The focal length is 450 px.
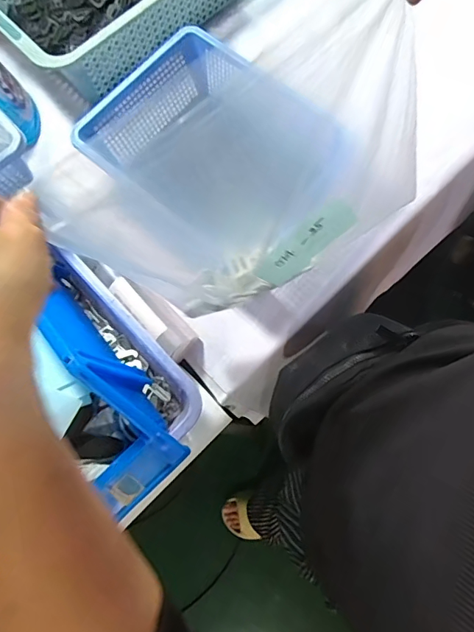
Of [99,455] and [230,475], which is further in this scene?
[230,475]

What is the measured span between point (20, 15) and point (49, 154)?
0.765 ft

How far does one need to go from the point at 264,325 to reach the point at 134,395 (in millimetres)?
189

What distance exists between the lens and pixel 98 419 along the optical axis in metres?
0.512

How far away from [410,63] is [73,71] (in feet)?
1.706

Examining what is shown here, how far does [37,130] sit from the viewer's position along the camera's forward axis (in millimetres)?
708

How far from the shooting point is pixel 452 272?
1.337m

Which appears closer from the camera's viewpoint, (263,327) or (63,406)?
(63,406)

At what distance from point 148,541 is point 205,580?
0.187 meters

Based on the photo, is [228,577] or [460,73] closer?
[460,73]

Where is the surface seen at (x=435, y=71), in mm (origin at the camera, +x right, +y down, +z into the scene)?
(391, -482, 818)

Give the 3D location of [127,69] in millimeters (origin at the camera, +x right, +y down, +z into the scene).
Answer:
(-168, -388, 698)

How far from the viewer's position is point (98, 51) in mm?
639

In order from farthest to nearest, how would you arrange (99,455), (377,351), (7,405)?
(99,455)
(377,351)
(7,405)

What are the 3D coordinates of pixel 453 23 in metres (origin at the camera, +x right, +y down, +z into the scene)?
(0.385, -0.521, 0.732)

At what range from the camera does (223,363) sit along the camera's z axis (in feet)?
1.935

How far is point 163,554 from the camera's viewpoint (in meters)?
1.268

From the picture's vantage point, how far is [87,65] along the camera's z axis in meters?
0.646

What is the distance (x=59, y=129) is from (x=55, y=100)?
49 mm

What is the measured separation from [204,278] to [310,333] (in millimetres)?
216

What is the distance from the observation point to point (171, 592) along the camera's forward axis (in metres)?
1.208

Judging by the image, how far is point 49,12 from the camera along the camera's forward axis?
2.351 ft

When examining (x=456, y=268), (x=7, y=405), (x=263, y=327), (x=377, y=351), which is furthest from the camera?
(x=456, y=268)
